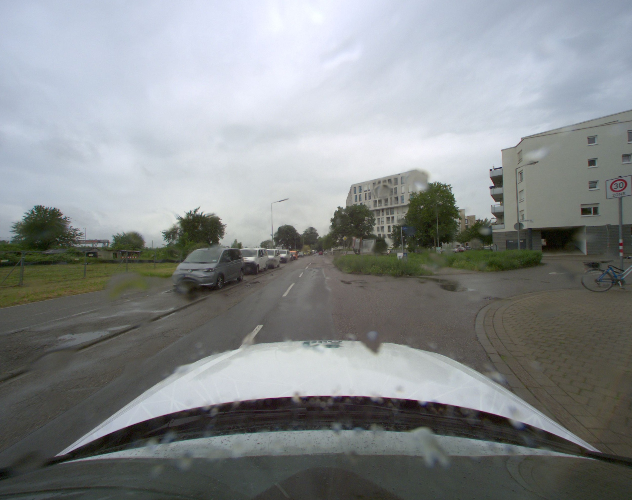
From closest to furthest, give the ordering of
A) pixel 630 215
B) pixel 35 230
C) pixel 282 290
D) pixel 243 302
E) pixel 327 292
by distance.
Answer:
pixel 243 302 → pixel 327 292 → pixel 282 290 → pixel 630 215 → pixel 35 230

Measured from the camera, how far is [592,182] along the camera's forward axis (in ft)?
96.8

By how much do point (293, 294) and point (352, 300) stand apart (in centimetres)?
212

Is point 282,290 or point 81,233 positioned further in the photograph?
point 81,233

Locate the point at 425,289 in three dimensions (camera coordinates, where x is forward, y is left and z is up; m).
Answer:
(8.84, -4.05, -1.44)

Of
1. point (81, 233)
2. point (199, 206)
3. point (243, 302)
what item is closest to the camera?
point (243, 302)

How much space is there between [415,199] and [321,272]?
44.3m

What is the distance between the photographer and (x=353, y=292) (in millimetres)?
8629

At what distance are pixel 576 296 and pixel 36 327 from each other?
13.9 m

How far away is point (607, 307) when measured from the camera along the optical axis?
537 cm

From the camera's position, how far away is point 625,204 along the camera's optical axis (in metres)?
28.2

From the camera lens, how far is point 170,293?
402 inches

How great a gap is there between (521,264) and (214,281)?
18058 mm

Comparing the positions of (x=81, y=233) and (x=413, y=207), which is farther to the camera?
(x=81, y=233)

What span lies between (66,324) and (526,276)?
668 inches

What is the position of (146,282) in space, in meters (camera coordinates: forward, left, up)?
(13.57, 9.40, -1.77)

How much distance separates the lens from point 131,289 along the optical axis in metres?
11.0

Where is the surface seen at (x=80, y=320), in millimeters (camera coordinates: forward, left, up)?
(6216, 5966, -1762)

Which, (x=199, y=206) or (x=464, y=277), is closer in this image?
(x=464, y=277)

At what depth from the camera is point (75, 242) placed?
6584 cm

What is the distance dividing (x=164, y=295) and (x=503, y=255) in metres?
19.3

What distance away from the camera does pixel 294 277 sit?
14.3m

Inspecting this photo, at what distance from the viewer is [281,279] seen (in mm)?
14218
